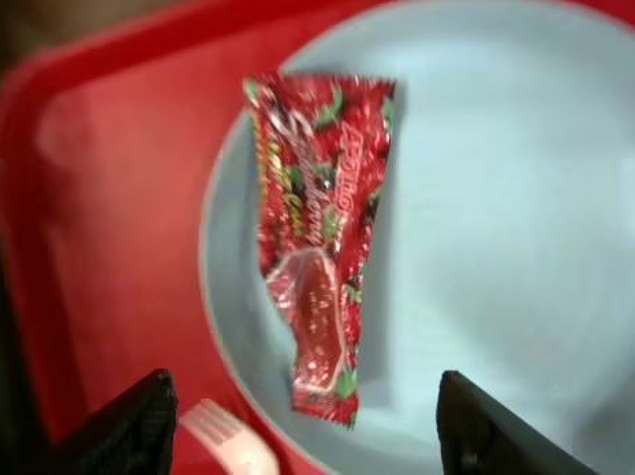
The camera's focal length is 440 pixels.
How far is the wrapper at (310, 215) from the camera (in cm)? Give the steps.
Real size ≈ 13.6 cm
Edges: (298, 411), (320, 74)
Size in the image = √((320 − 298)² + (411 − 74)²) = 338 px
Distance = focal length × real size ÷ size in the image = 440 × 13.6 ÷ 338 = 17.7 cm
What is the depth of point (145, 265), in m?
0.21
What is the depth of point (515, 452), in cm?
6.1
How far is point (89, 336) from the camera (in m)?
0.23
